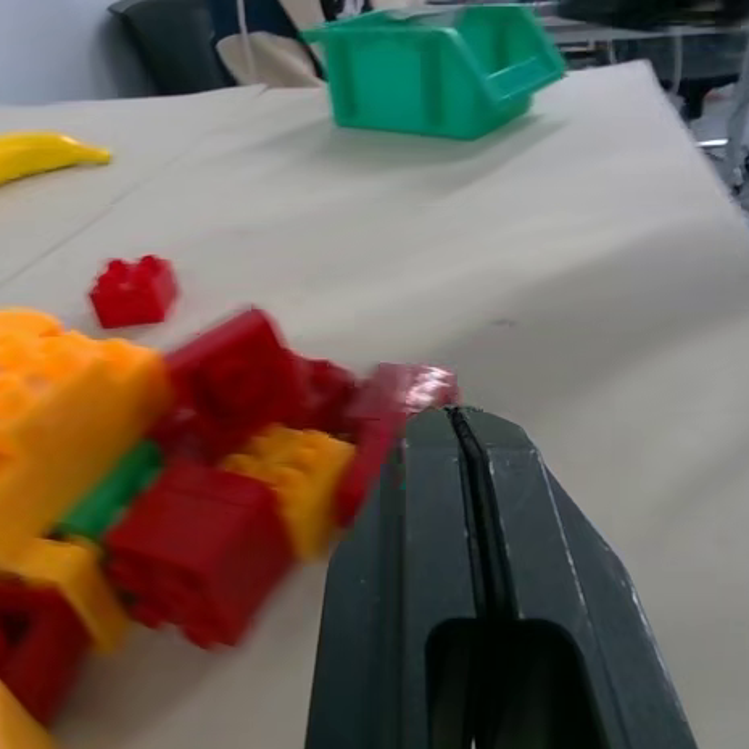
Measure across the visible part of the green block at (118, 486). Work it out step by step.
Actual size ≈ 3.3 cm
Opposite edges: (74, 537), (155, 446)
Size in the image = √((155 - 74)² + (537 - 446)²) = 122 px
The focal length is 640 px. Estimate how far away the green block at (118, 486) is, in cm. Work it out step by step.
Distance from the camera = focal length · actual size / size in the image = 640 · 3.3 / 122 = 17.3 cm
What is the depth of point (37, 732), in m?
0.135
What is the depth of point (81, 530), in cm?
15.9
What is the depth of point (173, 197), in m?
0.447
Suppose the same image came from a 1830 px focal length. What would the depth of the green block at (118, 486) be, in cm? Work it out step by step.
Distance from the camera = focal length · actual size / size in the image = 1830 · 3.3 / 122 = 49.5 cm
